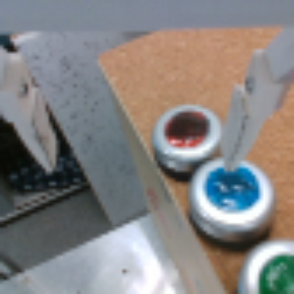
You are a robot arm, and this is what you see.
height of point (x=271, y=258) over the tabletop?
37 mm.
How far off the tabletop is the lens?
295 mm.
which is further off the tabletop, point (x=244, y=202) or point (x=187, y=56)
Point (x=244, y=202).
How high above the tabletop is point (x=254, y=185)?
40 mm.
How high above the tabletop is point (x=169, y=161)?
25 mm.
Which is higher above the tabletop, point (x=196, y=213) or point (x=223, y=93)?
Point (x=196, y=213).
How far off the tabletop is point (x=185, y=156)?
34 mm.
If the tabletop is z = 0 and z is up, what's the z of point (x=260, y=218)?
34 mm.
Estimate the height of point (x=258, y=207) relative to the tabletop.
37 mm.
